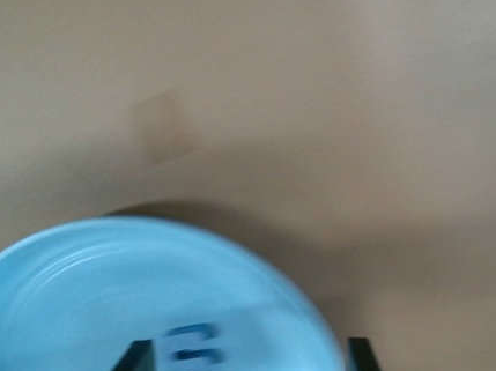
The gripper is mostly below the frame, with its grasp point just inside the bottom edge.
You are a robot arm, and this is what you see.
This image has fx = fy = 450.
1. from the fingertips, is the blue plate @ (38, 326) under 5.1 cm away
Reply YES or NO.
NO.
